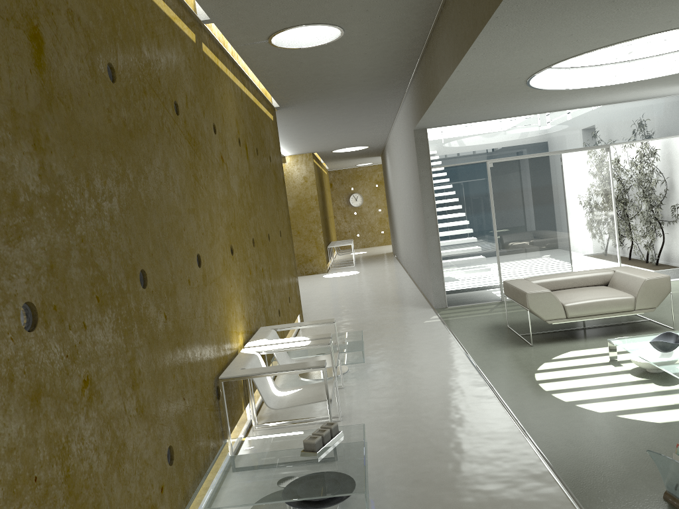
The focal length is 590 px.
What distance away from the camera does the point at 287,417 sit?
492 cm

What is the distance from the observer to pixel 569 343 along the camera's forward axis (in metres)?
6.07

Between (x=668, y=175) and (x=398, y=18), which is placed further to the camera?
(x=668, y=175)

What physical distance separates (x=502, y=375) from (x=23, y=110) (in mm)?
4464

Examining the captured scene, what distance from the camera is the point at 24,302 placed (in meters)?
1.87

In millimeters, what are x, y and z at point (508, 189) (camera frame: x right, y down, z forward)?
(2492, -955, 8685)

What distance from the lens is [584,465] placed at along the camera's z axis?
136 inches

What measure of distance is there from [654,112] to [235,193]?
6.60 meters

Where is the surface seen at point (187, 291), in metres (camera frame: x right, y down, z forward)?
(-0.92, 0.22, 3.56)

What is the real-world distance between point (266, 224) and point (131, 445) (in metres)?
4.47

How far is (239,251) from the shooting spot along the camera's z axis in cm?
517

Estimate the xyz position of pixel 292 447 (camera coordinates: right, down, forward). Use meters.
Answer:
(-0.28, 1.15, 3.51)

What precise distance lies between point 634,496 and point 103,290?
9.22 feet

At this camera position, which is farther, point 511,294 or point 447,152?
point 447,152

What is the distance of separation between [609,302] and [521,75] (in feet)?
8.16

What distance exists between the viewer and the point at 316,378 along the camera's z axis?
19.5 ft

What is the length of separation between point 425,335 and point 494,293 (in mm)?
2108

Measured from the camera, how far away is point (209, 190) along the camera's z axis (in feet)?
14.4

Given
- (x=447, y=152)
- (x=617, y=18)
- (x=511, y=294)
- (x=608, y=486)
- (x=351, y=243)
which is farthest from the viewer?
(x=351, y=243)

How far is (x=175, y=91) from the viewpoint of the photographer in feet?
12.5

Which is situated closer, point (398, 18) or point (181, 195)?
point (181, 195)

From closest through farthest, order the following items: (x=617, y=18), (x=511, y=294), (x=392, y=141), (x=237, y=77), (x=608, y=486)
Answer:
(x=608, y=486), (x=617, y=18), (x=237, y=77), (x=511, y=294), (x=392, y=141)

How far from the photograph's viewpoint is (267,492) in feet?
9.72
